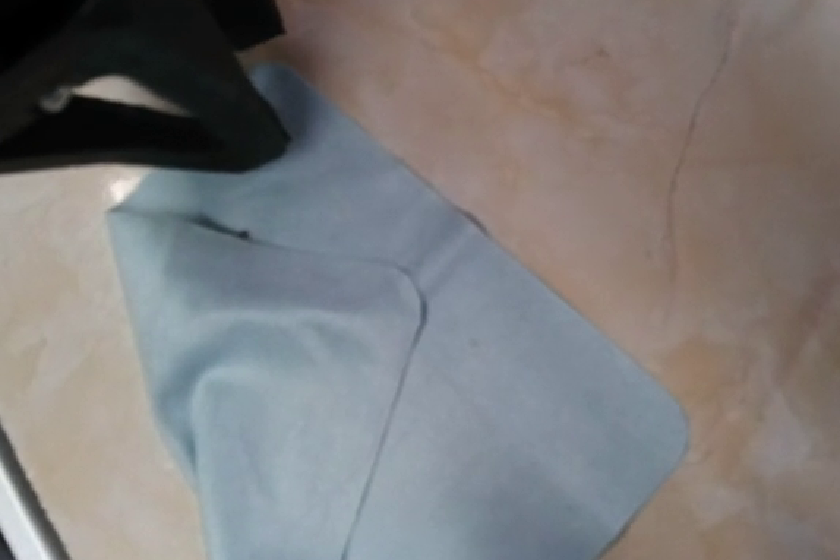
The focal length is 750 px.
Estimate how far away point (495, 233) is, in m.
0.161
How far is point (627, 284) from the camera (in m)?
0.156
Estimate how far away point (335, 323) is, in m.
0.161
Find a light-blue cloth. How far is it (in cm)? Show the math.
Pixel: (391, 417)
Edge pixels: (209, 552), (485, 234)
Apparent size = √((485 − 209)² + (552 − 234)²) = 421 px
Physical size ≈ 9.4 cm
Distance from the camera = focal length × physical size / apparent size = 750 × 9.4 / 421 = 16.7 cm
